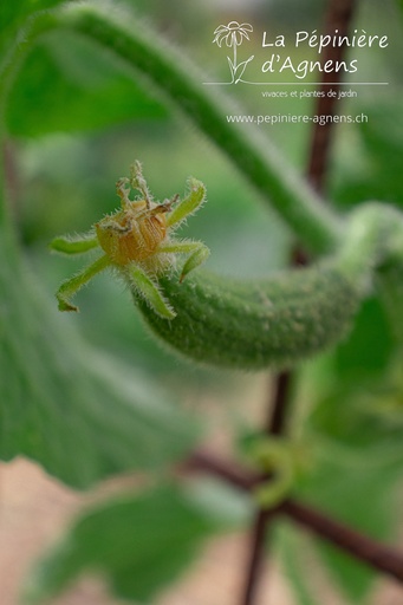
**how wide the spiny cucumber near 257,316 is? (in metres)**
0.016 meters.

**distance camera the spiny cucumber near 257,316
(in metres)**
0.242 meters.

